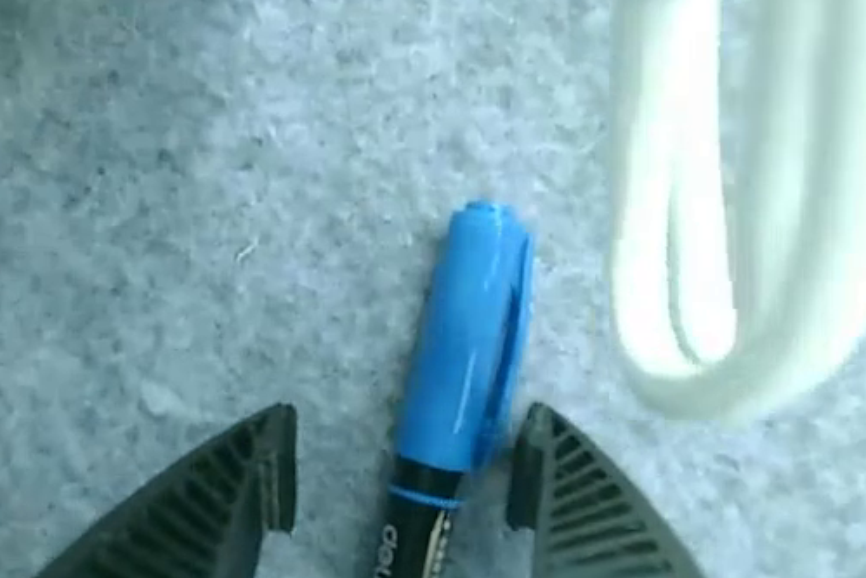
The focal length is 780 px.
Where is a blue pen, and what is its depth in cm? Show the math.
Location: (476, 315)
Endpoints: (396, 444), (482, 463)
Apparent size = sqrt((482 - 396)^2 + (463 - 444)^2) = 88 px
Actual size ≈ 1.4 cm
Depth = focal length * actual size / apparent size = 780 * 1.4 / 88 = 12.4 cm
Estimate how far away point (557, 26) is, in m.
0.136
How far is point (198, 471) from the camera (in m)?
0.107
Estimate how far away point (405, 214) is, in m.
0.135
